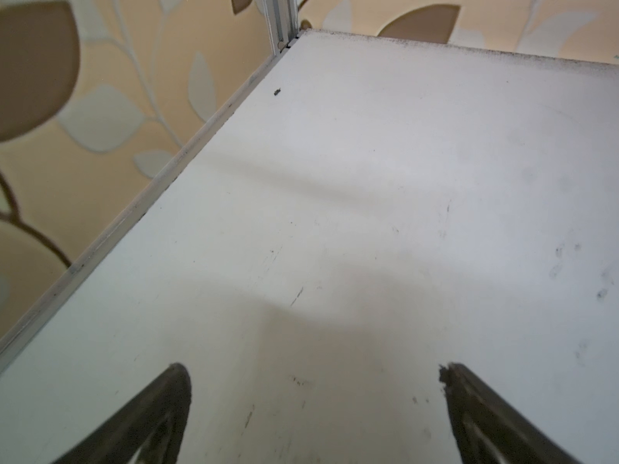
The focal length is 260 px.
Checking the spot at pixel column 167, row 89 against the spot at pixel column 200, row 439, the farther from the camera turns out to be the spot at pixel column 167, row 89.
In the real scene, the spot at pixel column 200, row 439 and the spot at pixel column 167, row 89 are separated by 11.9 inches, point to point.
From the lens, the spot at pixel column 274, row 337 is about 6.1 inches away.
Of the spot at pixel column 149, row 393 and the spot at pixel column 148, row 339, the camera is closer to the spot at pixel column 149, row 393.
